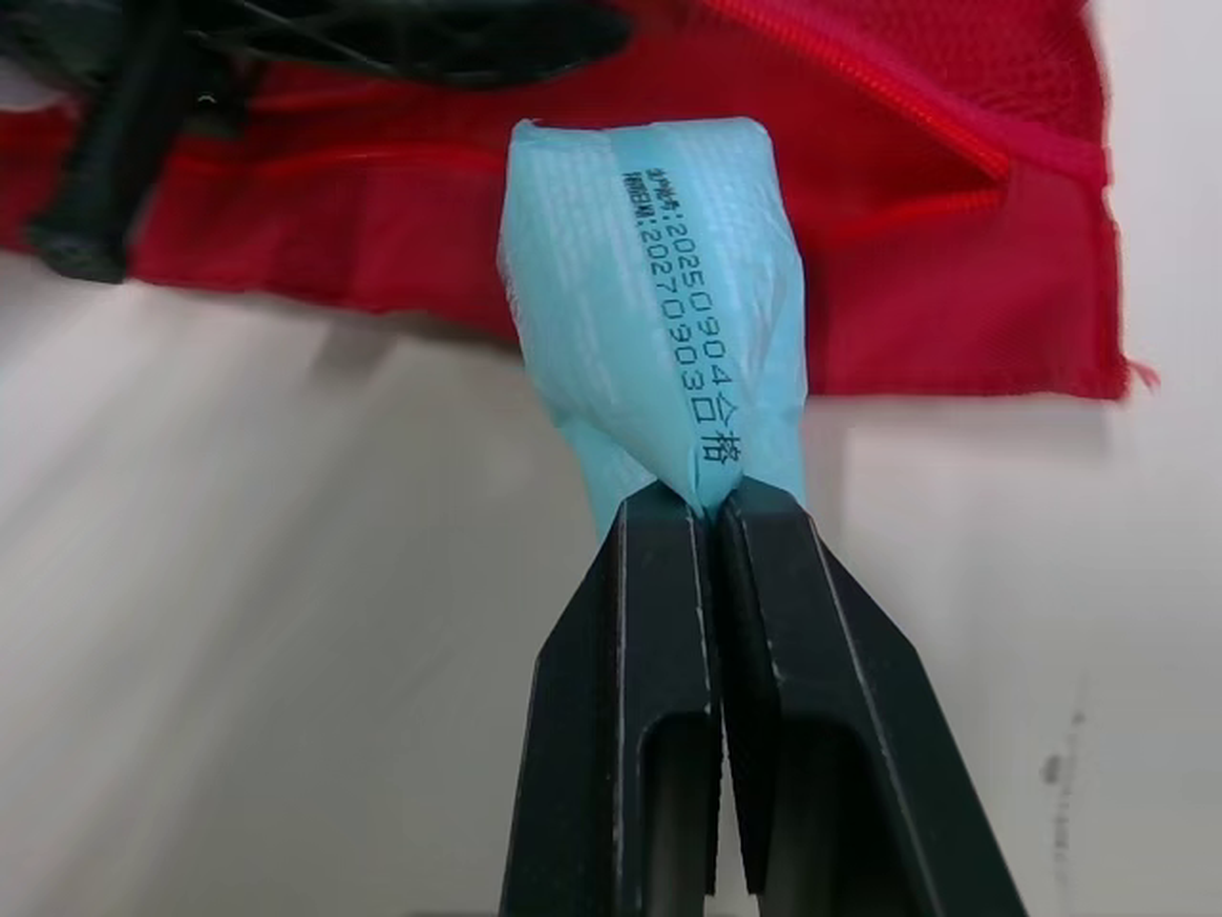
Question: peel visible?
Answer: No.

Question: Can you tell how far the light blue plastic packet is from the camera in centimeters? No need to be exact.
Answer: Close to 10 cm.

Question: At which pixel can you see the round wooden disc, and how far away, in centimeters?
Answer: I don't see any round wooden disc in this image.

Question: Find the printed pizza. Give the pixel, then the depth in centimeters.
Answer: I'd need a view that shows the printed pizza, and this one doesn't.

